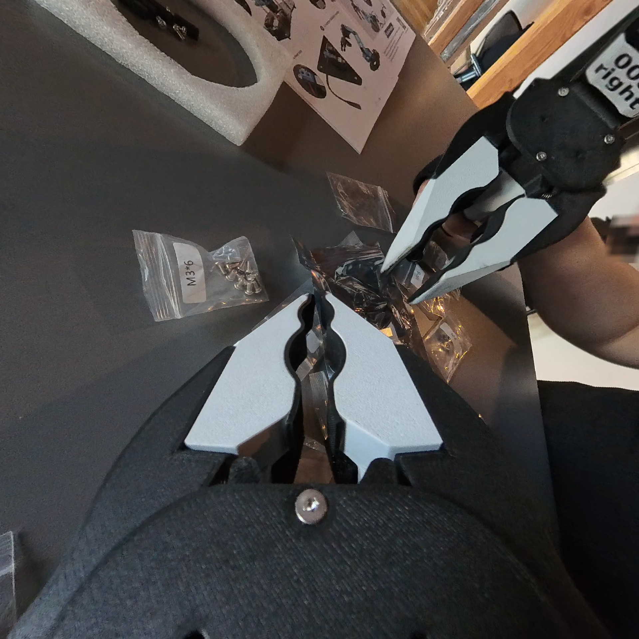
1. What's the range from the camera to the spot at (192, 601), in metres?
about 0.040 metres
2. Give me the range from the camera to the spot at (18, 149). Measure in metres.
about 0.113 metres
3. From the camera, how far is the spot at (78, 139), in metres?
about 0.127 metres
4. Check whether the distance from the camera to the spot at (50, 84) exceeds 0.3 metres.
no
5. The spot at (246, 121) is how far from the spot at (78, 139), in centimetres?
about 9.0 centimetres
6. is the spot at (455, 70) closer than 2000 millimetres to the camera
no
